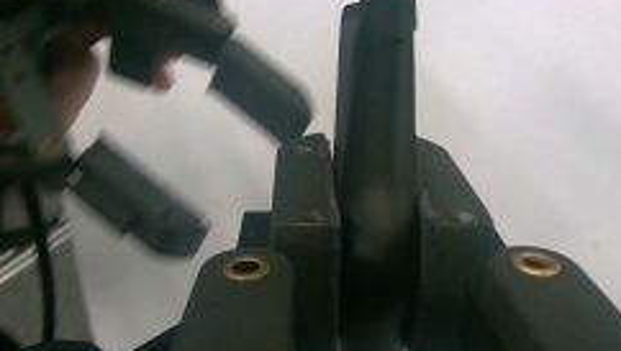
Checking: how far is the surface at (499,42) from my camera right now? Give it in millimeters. approximately 338 mm
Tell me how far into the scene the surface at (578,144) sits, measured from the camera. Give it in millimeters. approximately 280 mm
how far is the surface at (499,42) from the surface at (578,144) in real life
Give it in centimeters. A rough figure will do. approximately 9 cm
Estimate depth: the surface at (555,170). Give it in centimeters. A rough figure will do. approximately 28 cm
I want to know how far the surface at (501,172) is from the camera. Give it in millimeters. approximately 286 mm
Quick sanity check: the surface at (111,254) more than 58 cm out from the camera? no
